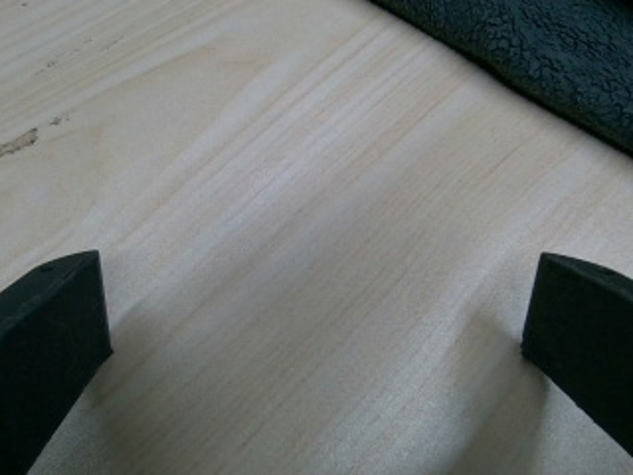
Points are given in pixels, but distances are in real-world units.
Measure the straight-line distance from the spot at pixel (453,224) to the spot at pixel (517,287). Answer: Approximately 2.1 cm.
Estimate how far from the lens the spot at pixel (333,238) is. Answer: Approximately 11.0 cm.
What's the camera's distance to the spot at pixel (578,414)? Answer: Approximately 9.6 cm.
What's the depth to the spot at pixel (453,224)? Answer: Approximately 11.5 cm.
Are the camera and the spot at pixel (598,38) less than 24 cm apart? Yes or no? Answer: Yes.
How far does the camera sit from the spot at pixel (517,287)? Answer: Approximately 10.8 cm.
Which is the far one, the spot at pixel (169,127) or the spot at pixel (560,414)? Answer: The spot at pixel (169,127).
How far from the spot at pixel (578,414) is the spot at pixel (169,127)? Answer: Approximately 12.3 cm.
